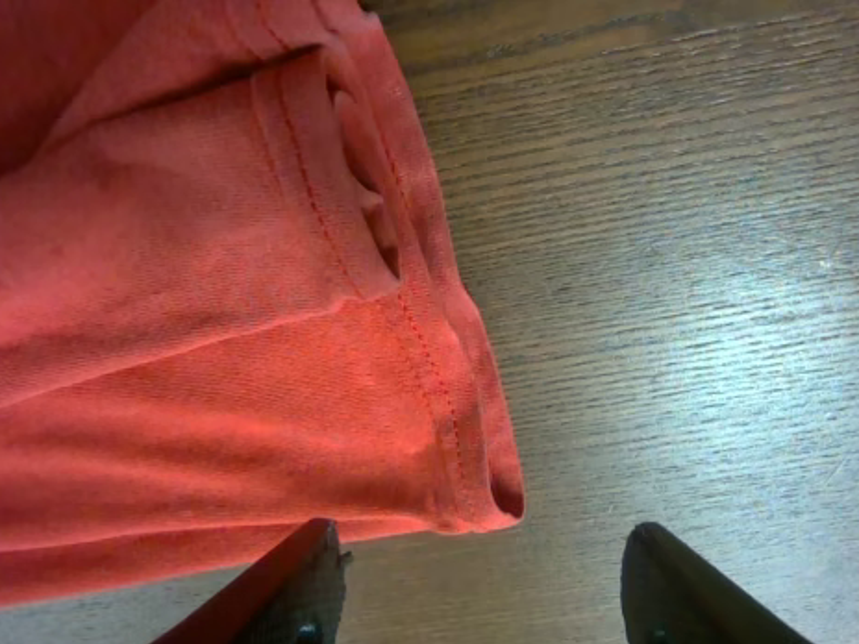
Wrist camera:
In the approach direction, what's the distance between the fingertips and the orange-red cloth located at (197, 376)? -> 6.4 centimetres
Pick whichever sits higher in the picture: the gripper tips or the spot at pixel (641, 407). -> the spot at pixel (641, 407)
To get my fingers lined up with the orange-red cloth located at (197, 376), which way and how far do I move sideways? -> left by 7.4 centimetres
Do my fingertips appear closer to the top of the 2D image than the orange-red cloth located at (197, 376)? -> no
